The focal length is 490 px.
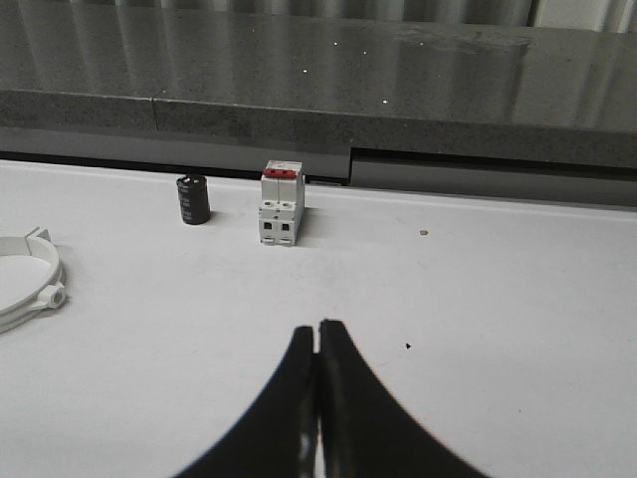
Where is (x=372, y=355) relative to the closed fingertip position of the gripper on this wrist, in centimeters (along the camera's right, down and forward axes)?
(4.0, 6.4, 25.3)

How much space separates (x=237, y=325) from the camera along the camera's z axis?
15.51 inches

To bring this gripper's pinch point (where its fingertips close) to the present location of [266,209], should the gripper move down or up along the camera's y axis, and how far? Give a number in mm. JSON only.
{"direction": "up", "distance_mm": 49}

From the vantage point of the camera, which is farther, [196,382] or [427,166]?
[427,166]

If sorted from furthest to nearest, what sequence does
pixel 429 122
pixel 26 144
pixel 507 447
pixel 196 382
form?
pixel 26 144
pixel 429 122
pixel 196 382
pixel 507 447

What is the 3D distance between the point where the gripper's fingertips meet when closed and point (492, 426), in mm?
251

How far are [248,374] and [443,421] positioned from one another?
0.136 metres

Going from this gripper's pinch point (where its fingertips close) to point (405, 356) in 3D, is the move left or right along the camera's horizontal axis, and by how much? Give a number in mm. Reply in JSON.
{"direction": "right", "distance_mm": 65}

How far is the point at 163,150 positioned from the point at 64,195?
12.2 centimetres

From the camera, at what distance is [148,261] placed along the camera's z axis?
46.3 centimetres

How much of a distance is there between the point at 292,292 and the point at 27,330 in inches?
8.26

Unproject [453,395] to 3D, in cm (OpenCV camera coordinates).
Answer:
(9.5, 11.5, 33.9)

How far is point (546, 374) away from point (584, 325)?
7.4cm

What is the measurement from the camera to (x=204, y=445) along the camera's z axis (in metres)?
0.304

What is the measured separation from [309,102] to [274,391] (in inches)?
20.04

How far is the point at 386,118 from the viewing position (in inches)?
20.76

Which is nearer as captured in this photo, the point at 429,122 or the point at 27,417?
the point at 27,417

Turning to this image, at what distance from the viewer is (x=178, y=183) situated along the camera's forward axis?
49.6cm

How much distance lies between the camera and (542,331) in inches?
15.55

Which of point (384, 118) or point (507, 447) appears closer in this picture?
point (507, 447)

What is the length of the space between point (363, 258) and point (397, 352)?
0.399 ft

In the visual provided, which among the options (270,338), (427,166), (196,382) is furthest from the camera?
(427,166)

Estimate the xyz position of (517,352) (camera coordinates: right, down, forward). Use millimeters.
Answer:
(153, 95, 375)

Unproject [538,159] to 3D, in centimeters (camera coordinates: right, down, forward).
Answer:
(24.0, -7.2, 52.9)

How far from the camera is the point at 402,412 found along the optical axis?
0.077 m

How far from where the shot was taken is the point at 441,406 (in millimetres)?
331

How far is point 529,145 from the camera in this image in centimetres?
52.3
